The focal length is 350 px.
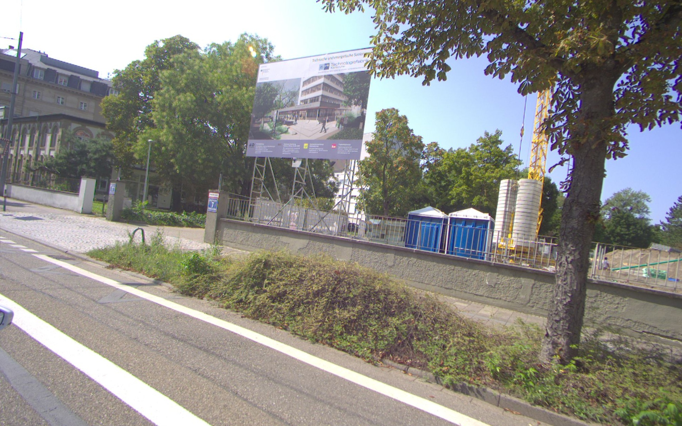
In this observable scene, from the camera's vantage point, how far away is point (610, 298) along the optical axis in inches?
281

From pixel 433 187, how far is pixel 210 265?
41374 millimetres

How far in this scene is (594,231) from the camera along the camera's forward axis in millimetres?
4093

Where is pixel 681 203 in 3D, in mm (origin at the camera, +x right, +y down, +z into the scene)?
(67073, -3624, 69471)

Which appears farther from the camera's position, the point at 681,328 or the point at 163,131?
the point at 163,131

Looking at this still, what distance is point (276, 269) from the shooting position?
19.8 ft

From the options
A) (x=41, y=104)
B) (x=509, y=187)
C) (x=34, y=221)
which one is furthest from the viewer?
(x=41, y=104)

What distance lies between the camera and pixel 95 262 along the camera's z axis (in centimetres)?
805

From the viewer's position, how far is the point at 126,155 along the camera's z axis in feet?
102

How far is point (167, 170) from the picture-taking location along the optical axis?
27560mm

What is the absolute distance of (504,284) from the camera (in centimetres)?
817

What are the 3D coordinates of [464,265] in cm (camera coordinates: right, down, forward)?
(299, 101, 864)

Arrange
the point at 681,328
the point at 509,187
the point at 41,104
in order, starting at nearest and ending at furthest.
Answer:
the point at 681,328
the point at 509,187
the point at 41,104

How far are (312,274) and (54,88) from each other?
6931cm

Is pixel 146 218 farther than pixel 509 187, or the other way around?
pixel 509 187

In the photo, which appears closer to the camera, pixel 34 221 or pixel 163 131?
pixel 34 221

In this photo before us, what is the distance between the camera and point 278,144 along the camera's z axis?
41.8 feet

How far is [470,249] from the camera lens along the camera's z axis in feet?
28.9

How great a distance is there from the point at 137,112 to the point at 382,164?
24.1 meters

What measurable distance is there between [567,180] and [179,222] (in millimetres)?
18649

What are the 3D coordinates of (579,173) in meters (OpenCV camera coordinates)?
(2.85, -0.57, 4.22)

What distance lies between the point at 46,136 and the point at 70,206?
2492 cm

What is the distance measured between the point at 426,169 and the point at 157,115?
27.6 meters
